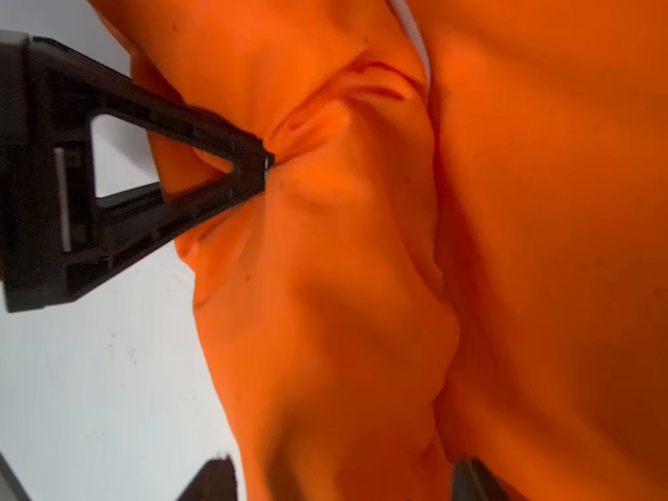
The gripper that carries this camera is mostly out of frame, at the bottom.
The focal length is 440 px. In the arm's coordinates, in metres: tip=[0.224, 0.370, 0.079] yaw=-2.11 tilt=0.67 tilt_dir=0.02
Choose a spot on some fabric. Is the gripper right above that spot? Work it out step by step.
Fabric: at (611, 268)
Spot straight below the gripper: (414, 401)
Offset right in the image ≈ 0.062 m
Offset up in the image ≈ 0.044 m
Image right, in the arm's axes = (cos(yaw), sin(yaw)) = (cos(-2.11), sin(-2.11)) = (-0.513, -0.858)
Image up, in the arm's axes = (-sin(yaw), cos(yaw)) = (0.858, -0.513)
Move = offset right * image right + offset up * image up = 0.062 * (-0.513, -0.858) + 0.044 * (0.858, -0.513) = (0.006, -0.076) m
Goal = tip + move = (0.224, 0.370) + (0.006, -0.076) = (0.230, 0.294) m
Length of the move = sqrt(0.006^2 + (-0.076)^2) = 0.076 m
Lined up (within 0.02 m)? 0.076 >= 0.02, so no
